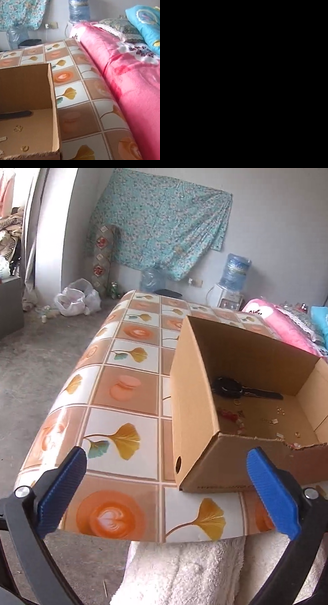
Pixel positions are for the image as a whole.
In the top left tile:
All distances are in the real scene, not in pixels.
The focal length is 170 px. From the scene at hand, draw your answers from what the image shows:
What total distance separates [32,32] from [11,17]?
0.337 meters

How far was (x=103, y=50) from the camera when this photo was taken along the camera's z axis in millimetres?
617

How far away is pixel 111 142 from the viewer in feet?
0.922

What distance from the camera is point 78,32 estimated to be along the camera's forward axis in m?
0.906

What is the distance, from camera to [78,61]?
575 mm

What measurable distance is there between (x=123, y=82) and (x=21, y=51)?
0.514 meters

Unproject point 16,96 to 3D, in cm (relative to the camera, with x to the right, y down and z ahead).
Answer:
(-13.6, 3.3, 34.8)

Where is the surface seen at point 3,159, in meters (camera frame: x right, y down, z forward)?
(-0.073, 0.077, 0.141)

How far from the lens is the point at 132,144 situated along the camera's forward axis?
0.923 feet

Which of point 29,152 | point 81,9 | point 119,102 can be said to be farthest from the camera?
point 81,9

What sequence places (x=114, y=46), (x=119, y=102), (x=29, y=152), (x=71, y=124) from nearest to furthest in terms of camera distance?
(x=29, y=152), (x=71, y=124), (x=119, y=102), (x=114, y=46)

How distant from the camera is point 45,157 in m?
0.149

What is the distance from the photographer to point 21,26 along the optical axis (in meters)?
1.964

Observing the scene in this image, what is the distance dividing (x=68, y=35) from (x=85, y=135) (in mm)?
2063

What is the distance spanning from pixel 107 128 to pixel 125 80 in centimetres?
18.0

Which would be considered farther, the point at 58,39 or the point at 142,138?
the point at 58,39

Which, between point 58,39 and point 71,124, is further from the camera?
point 58,39

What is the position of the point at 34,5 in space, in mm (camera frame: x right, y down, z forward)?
(-505, -958, 1974)

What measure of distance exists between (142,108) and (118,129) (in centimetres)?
8.0

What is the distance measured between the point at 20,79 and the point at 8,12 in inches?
77.20

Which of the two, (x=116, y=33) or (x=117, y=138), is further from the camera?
(x=116, y=33)

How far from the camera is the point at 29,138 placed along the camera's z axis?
0.296m

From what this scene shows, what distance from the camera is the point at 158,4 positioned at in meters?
2.155
